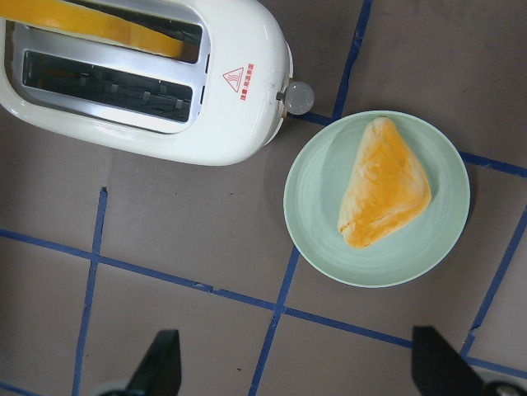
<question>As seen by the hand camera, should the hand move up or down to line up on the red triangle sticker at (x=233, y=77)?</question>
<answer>Up.</answer>
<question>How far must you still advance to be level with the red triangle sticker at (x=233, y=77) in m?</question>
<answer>About 0.122 m.</answer>
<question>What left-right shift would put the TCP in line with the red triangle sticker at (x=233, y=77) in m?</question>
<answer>Left by 0.035 m.</answer>
